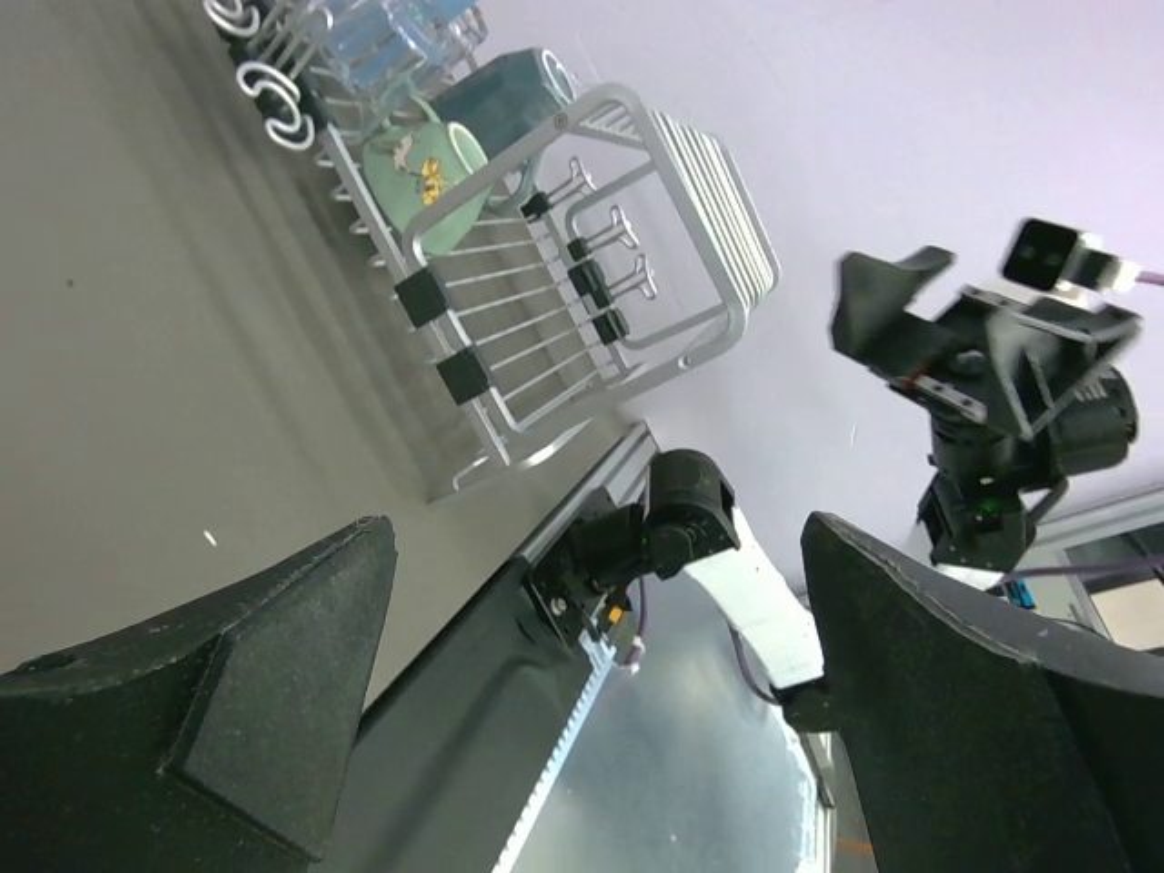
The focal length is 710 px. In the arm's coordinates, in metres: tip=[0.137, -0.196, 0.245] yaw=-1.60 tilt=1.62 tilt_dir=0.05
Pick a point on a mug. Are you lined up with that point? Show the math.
Mug: pixel (413, 162)
Where the gripper would land if lowered vertically: (31, 760)
Gap right in the image: about -0.001 m
Gap up in the image: about 0.374 m
Image right, in the arm's axes = (cos(yaw), sin(yaw)) = (cos(-1.60), sin(-1.60)) = (-0.029, -1.000)
Image up, in the arm's axes = (-sin(yaw), cos(yaw)) = (1.000, -0.029)
Move = gap right * image right + gap up * image up = -0.001 * (-0.029, -1.000) + 0.374 * (1.000, -0.029) = (0.374, -0.010) m
Target = tip + move = (0.137, -0.196) + (0.374, -0.010) = (0.511, -0.206) m
Length of the move = sqrt(0.374^2 + (-0.010)^2) = 0.374 m
Lined up (within 0.02 m)? 0.374 >= 0.02, so no
